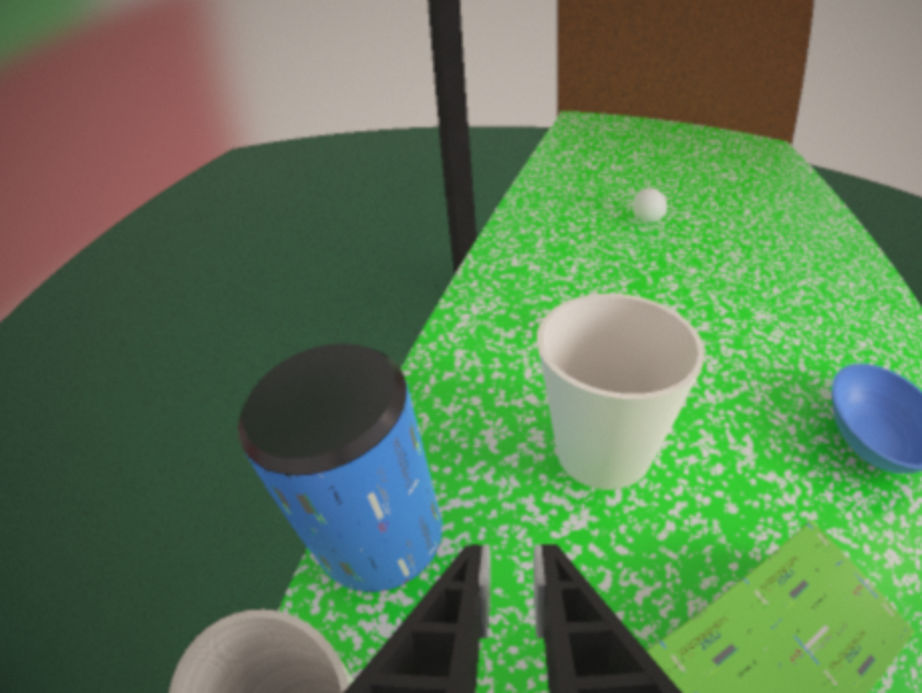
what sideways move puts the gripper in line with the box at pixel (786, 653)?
Right 0.118 m
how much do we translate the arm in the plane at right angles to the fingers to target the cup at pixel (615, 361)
Right 0.063 m and up 0.026 m
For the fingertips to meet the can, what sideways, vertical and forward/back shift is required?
Left 0.059 m, up 0.006 m and forward 0.060 m
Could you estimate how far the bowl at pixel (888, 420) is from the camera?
0.311 m
